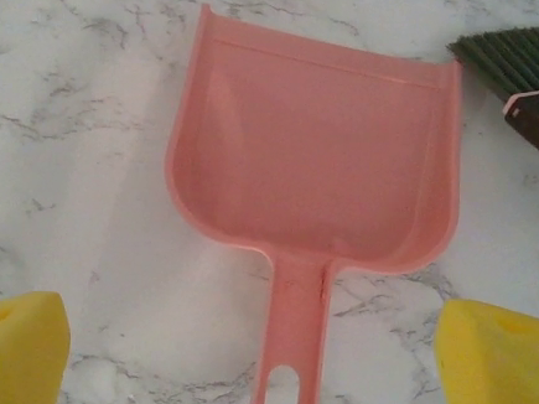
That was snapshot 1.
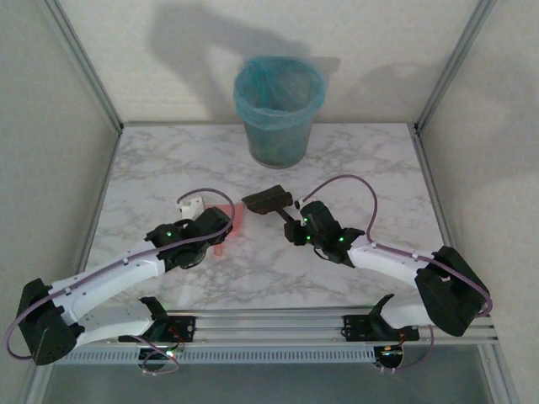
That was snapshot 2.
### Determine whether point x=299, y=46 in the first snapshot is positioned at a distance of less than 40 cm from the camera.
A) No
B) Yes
B

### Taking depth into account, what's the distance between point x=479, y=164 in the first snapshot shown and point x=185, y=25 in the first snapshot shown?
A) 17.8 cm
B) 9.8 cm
A

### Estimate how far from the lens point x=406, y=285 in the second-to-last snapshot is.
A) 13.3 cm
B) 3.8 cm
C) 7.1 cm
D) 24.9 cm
D

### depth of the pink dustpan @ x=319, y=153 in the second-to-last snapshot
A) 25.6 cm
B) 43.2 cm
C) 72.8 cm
A

